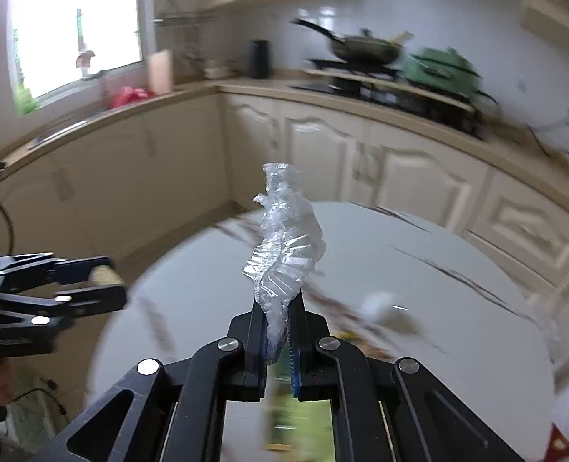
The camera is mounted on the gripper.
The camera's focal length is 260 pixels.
The real-world distance between the spot at pixel 67,275 and the round marble desk near 445,336 is approximately 37.7 centimetres.
Seen from the camera, the round marble desk near 445,336 lies at a depth of 23.0 centimetres.
The spot at pixel 192,218 is at a depth of 135.4 centimetres.
The spot at pixel 464,347 is at a depth of 21.4 centimetres.
Of the spot at pixel 115,228 and the spot at pixel 248,362, the one in front from the camera's view is the spot at pixel 248,362.
The camera sees the spot at pixel 298,352 at a depth of 7.4 centimetres.
From the lens, the spot at pixel 67,275 is about 15.6 centimetres away.
The distance from the camera to the spot at pixel 199,174 is 125.7 centimetres.
